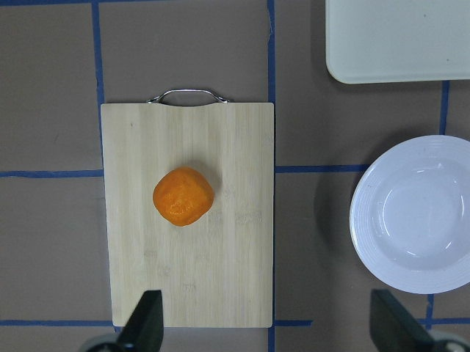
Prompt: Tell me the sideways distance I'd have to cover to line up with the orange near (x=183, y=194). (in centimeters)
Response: 8.0 cm to the left

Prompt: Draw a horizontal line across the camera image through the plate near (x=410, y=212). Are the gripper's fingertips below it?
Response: yes

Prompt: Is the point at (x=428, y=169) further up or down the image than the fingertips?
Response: up

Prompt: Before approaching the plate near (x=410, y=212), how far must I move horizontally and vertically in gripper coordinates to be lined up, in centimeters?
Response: 23.4 cm to the right, 3.0 cm down

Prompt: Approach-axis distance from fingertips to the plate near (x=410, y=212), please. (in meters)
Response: ~0.330 m

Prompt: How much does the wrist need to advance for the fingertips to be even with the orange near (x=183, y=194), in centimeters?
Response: ~26.3 cm

